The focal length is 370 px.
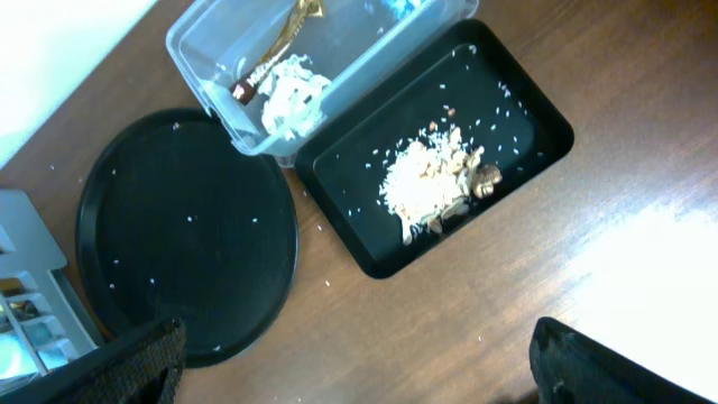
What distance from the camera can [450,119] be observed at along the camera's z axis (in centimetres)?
43.5

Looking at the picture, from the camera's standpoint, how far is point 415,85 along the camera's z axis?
44.7cm

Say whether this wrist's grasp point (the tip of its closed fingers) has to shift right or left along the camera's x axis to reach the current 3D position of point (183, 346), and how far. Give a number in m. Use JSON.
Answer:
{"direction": "left", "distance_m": 0.045}

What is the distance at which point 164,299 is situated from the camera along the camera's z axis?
1.738ft

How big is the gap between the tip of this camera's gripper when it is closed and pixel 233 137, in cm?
33.9

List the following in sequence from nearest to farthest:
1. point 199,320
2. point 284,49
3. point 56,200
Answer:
point 284,49
point 199,320
point 56,200

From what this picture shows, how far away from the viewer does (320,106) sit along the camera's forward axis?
0.386 meters

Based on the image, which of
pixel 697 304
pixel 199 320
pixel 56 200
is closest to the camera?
pixel 697 304

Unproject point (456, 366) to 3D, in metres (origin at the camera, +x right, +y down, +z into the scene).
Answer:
(0.119, 0.197, 0.433)

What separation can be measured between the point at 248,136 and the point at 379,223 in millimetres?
187

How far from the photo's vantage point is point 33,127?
59.7cm

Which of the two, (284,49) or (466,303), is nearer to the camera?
(466,303)

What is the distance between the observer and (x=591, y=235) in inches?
15.70

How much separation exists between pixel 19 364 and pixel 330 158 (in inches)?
19.09

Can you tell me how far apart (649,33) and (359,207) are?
37.0cm

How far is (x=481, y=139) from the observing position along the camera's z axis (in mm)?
426

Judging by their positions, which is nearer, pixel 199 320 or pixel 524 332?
pixel 524 332

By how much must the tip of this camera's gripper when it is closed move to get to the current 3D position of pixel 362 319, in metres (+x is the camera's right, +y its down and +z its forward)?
(0.009, 0.114, 0.366)

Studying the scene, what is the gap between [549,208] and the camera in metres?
0.409

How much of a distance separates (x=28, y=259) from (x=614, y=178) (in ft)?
2.573

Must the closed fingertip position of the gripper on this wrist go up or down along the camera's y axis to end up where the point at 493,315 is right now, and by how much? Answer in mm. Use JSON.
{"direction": "down", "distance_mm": 99}

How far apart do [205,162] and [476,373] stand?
44.6cm

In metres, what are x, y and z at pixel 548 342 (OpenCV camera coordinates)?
(0.046, 0.034, 0.087)

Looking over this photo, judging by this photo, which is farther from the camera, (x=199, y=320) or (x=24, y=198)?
(x=24, y=198)

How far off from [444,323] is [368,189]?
0.187m

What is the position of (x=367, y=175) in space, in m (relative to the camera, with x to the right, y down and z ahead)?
(0.014, -0.032, 0.459)

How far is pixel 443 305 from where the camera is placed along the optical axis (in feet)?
1.432
